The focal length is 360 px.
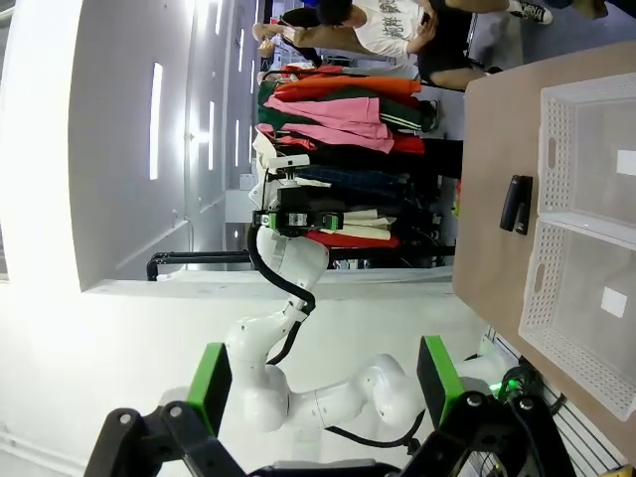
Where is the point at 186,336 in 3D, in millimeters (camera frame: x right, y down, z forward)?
(-671, 466, 1700)

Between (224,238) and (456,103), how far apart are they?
11.316 ft

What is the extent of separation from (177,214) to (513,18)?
3178 millimetres

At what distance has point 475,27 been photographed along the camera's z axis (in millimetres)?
2106

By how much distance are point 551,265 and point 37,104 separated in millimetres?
2260

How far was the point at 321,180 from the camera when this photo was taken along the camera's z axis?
1.80m

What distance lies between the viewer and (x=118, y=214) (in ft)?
7.01

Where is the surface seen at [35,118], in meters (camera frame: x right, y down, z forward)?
(-1.536, -0.680, 1.429)

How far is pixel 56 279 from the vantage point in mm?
1629

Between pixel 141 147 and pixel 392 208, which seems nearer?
pixel 392 208

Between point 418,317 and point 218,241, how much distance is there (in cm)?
324.9

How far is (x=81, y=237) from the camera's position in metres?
1.71

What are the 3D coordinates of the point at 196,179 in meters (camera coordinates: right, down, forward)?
(-1.324, -0.700, 3.697)

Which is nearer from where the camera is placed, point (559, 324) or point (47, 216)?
point (559, 324)

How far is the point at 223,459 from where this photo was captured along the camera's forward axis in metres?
0.08

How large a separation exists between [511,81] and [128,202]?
239.9 cm

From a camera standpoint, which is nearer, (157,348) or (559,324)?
(559,324)

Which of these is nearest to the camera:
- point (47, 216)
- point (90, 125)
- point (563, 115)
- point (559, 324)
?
point (563, 115)

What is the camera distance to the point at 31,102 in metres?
1.40

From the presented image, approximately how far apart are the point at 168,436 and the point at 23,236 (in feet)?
7.23

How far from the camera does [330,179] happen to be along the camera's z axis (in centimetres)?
179.7

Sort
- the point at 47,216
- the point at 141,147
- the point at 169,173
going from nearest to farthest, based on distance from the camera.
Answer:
the point at 47,216 → the point at 141,147 → the point at 169,173

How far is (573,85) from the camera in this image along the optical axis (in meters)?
0.40
